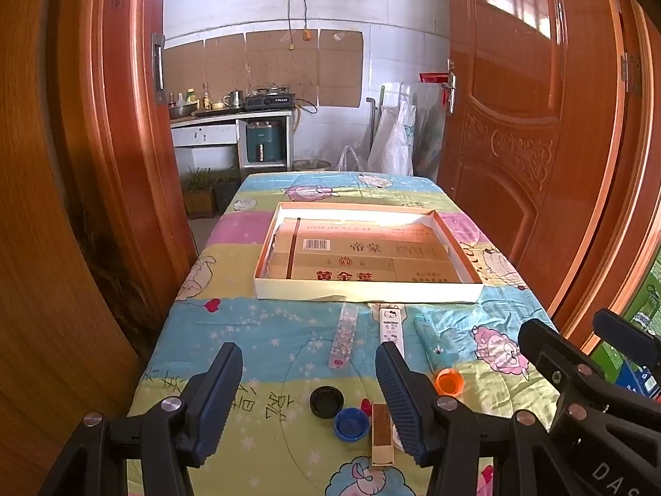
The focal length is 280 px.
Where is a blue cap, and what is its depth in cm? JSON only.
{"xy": [350, 424], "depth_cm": 21.8}
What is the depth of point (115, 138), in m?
0.21
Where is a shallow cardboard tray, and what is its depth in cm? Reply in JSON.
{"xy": [359, 296], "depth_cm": 34.5}
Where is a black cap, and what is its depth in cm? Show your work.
Position in the image: (327, 402)
Endpoints: (309, 402), (344, 402)
Apparent size = 344 - 309 = 35 px
Actual size ≈ 3.1 cm
Depth = focal length · actual size / apparent size = 280 · 3.1 / 35 = 24.8 cm
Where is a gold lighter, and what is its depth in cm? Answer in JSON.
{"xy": [381, 434], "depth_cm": 20.1}
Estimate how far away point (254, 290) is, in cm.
36.8
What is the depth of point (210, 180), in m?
1.94
